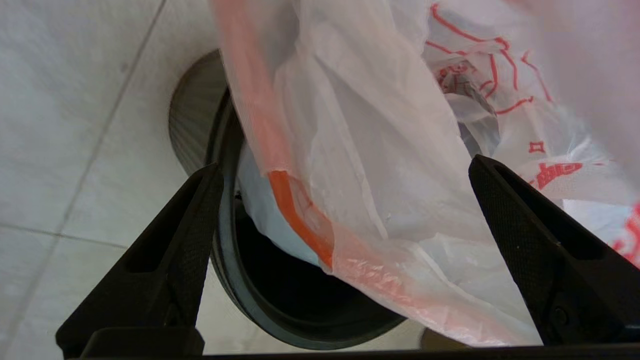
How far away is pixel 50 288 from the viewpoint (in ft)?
1.204

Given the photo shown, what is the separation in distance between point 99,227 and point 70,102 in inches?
5.57

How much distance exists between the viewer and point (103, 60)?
1.111ft

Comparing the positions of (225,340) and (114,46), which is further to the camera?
(225,340)

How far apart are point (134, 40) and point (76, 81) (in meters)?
0.071

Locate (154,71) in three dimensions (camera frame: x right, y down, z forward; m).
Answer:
(-0.185, -0.128, 0.366)

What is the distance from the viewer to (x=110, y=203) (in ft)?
1.236

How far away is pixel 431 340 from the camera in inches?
32.46

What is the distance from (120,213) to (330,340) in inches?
11.42

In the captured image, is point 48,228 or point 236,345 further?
point 236,345

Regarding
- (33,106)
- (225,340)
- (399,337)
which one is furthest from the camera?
(399,337)

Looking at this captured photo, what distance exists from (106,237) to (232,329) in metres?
0.243

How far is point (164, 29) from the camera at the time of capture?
0.359m

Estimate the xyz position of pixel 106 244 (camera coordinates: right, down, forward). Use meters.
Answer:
(-0.251, 0.071, 0.386)

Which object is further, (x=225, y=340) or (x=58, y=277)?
(x=225, y=340)

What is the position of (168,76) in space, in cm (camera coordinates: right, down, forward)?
(-17.3, -12.4, 37.5)

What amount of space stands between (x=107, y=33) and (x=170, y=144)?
0.129 m

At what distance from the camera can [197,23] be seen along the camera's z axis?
14.76 inches

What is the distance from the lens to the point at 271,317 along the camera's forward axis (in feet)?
0.737

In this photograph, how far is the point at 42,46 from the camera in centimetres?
31.1

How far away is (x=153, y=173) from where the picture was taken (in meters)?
0.394

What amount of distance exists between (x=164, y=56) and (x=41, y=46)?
107 mm

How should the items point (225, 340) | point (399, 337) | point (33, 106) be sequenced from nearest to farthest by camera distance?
point (33, 106) < point (225, 340) < point (399, 337)
